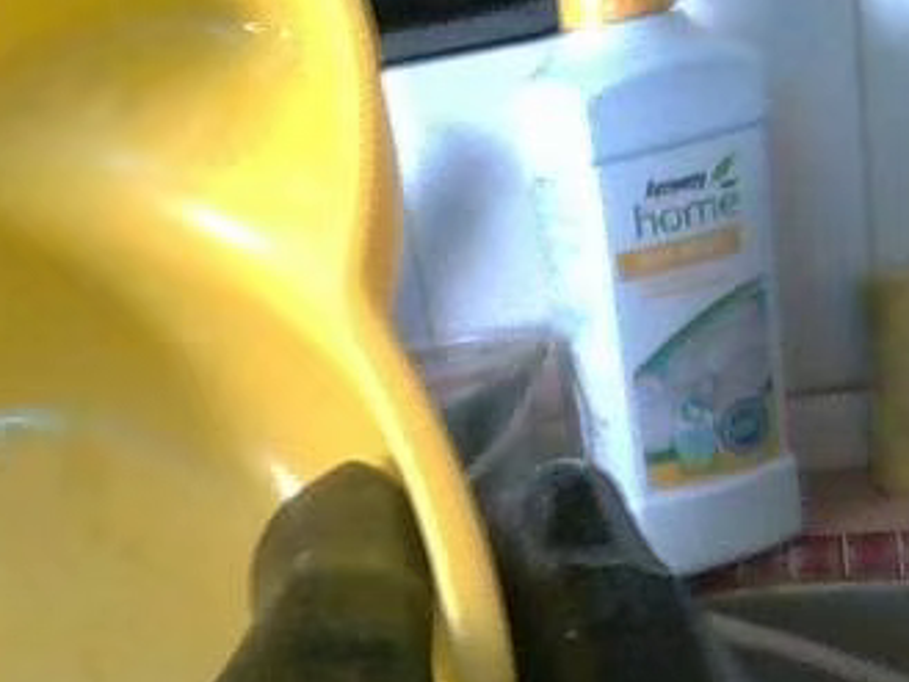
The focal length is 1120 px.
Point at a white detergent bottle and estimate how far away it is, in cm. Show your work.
Pixel: (645, 103)
Edges: (552, 266), (772, 247)
Size in pixels = √((772 - 552)² + (266 - 247)²) = 221 px
Physical size ≈ 7.8 cm
Distance from the camera = focal length × physical size / size in pixels = 1120 × 7.8 / 221 = 39.5 cm
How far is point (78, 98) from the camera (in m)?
0.122
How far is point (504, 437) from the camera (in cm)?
42.9
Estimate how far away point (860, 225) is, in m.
0.451
